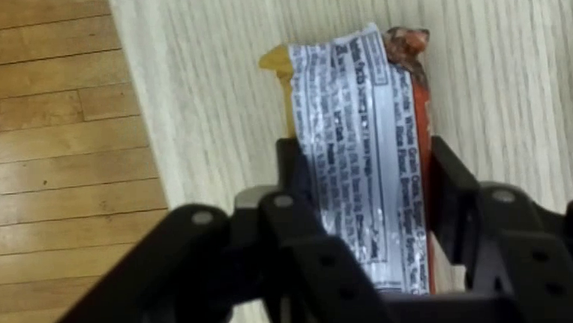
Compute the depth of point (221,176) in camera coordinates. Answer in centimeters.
I'd say 20 centimeters.
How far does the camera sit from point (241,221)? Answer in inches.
The camera is 5 inches from point (241,221).
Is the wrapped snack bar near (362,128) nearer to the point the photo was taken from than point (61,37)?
yep
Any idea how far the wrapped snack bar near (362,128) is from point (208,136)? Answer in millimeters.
About 63 millimeters apart.
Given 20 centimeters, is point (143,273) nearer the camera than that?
yep
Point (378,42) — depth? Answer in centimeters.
Roughly 16 centimeters.
